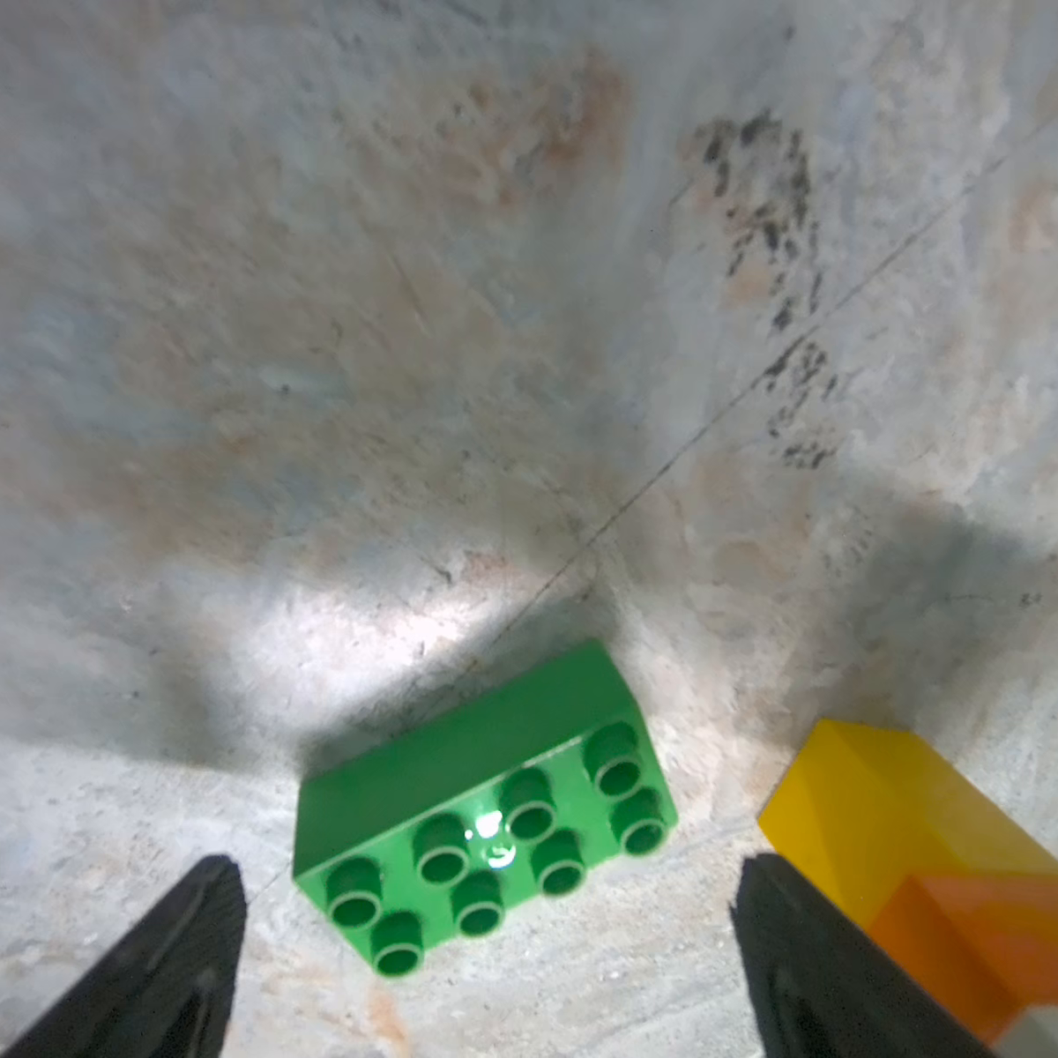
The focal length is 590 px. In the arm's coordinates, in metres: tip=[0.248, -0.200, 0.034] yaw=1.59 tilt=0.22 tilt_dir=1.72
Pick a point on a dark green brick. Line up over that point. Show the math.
Dark green brick: pixel (483, 816)
Spot straight below the gripper: (479, 832)
Offset right in the image ~ 0.001 m
Offset up in the image ~ 0.002 m
Image right, in the arm's axes = (cos(yaw), sin(yaw)) = (cos(1.59), sin(1.59)) = (-0.019, 1.000)
Image up, in the arm's axes = (-sin(yaw), cos(yaw)) = (-1.000, -0.019)
Move = offset right * image right + offset up * image up = 0.001 * (-0.019, 1.000) + 0.002 * (-1.000, -0.019) = (-0.002, 0.001) m
Target = tip + move = (0.248, -0.200) + (-0.002, 0.001) = (0.246, -0.199) m
Length of the move = sqrt((-0.002)**2 + 0.001**2) = 0.002 m
Already lined up (within 0.02 m)? 0.002 < 0.02, so yes
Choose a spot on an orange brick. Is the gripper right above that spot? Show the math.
Orange brick: pixel (1027, 944)
Spot straight below the gripper: (479, 832)
Offset right in the image ~ 0.080 m
Offset up in the image ~ -0.007 m
Image right, in the arm's axes = (cos(yaw), sin(yaw)) = (cos(1.59), sin(1.59)) = (-0.019, 1.000)
Image up, in the arm's axes = (-sin(yaw), cos(yaw)) = (-1.000, -0.019)
Move = offset right * image right + offset up * image up = 0.080 * (-0.019, 1.000) + (-0.007) * (-1.000, -0.019) = (0.005, 0.080) m
Target = tip + move = (0.248, -0.200) + (0.005, 0.080) = (0.253, -0.120) m
Length of the move = sqrt(0.005**2 + 0.080**2) = 0.080 m
Lined up (within 0.02 m)? 0.080 >= 0.02, so no
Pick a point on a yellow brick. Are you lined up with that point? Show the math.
Yellow brick: pixel (845, 805)
Spot straight below the gripper: (479, 832)
Offset right in the image ~ 0.080 m
Offset up in the image ~ -0.015 m (measured in the arm's xy plane; from this camera angle, the point appears above the landing spot)
Image right, in the arm's axes = (cos(yaw), sin(yaw)) = (cos(1.59), sin(1.59)) = (-0.019, 1.000)
Image up, in the arm's axes = (-sin(yaw), cos(yaw)) = (-1.000, -0.019)
Move = offset right * image right + offset up * image up = 0.080 * (-0.019, 1.000) + (-0.015) * (-1.000, -0.019) = (0.013, 0.080) m
Target = tip + move = (0.248, -0.200) + (0.013, 0.080) = (0.261, -0.120) m
Length of the move = sqrt(0.013**2 + 0.080**2) = 0.081 m
Lined up (within 0.02 m)? 0.081 >= 0.02, so no
